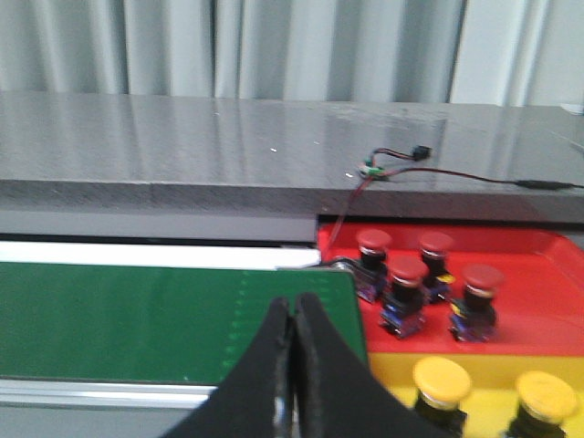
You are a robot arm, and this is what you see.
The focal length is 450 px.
Say the depth of the yellow tray at (483, 374). Reply in plain English.
The image puts the yellow tray at (483, 374) at a depth of 39.2 cm.
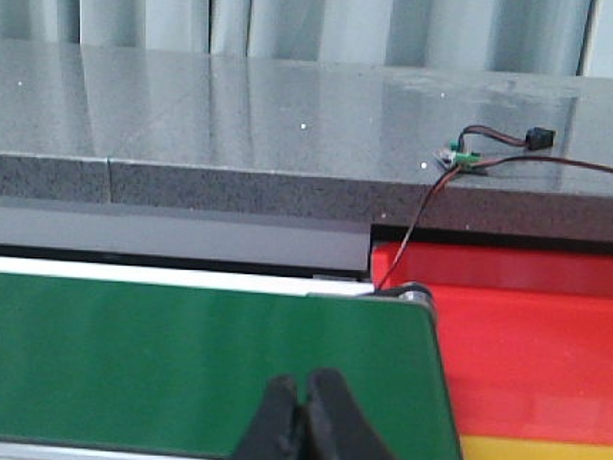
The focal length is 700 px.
Say the depth of the red tray at (587, 347). Reply in plain English.
The image puts the red tray at (587, 347) at a depth of 52.5 cm.
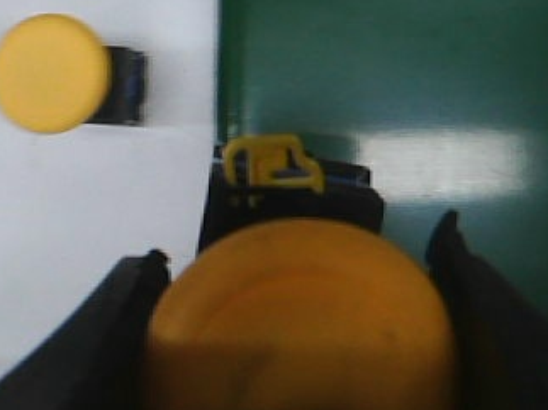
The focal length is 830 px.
Say the depth of the yellow button at (302, 380). Reply in plain English.
The image puts the yellow button at (302, 380) at a depth of 9.9 cm.
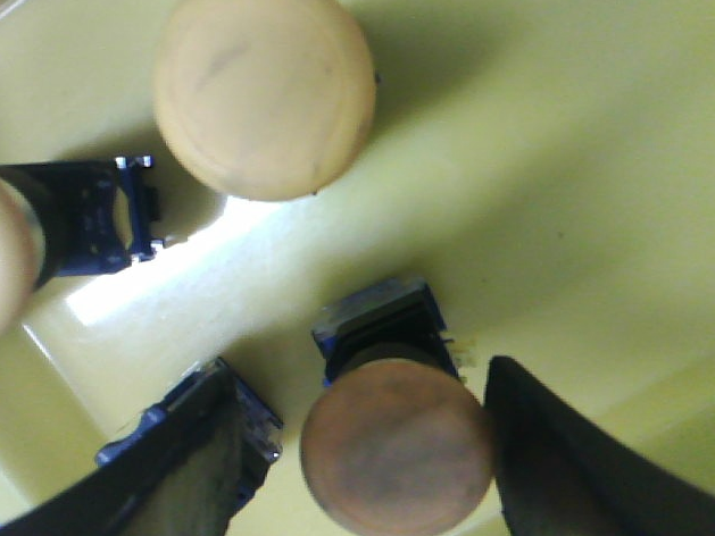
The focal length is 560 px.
Say the depth of the yellow-capped button at (395, 444). Reply in plain English.
The image puts the yellow-capped button at (395, 444) at a depth of 10.3 cm.
